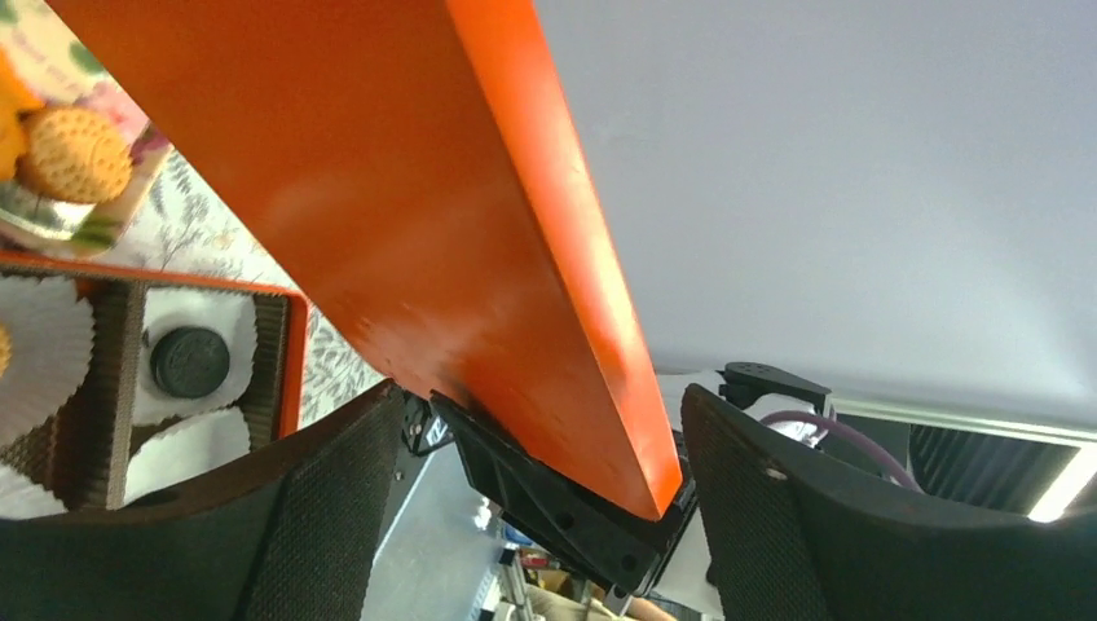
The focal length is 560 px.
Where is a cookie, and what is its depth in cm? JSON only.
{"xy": [74, 164], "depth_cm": 27.2}
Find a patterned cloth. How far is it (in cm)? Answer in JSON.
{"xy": [188, 236], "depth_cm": 35.0}
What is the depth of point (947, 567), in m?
0.05
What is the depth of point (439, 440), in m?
0.72
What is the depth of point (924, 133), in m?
0.66
